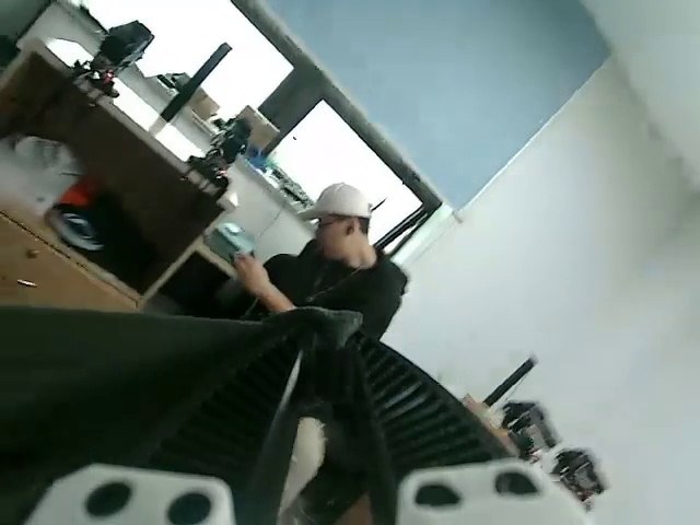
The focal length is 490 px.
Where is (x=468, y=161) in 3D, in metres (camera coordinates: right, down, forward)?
(0.555, -0.519, 2.518)

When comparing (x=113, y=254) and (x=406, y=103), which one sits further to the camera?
(x=406, y=103)

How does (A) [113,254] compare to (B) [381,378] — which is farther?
(A) [113,254]

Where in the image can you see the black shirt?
(109,372)

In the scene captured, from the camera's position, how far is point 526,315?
2.915 meters

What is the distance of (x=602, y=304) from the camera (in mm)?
2970

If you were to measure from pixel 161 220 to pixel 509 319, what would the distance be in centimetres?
211.6

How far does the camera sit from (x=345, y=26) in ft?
7.234

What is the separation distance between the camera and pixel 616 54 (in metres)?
2.456

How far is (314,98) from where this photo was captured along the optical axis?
95.69 inches

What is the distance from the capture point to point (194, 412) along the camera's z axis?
92 mm

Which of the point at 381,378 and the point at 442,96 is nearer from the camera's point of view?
the point at 381,378

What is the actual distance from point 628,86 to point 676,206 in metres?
0.778

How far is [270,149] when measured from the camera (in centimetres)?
248.6

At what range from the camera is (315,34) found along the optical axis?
2204 millimetres

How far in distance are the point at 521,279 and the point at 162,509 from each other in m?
2.935

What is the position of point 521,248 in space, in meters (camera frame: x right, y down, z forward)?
(0.908, -0.079, 2.782)

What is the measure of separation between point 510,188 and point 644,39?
0.888 metres
